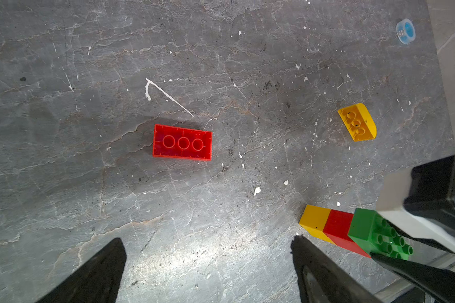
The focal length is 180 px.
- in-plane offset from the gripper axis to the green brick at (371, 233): 16 cm right, then 6 cm down
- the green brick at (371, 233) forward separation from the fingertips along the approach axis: 6 cm
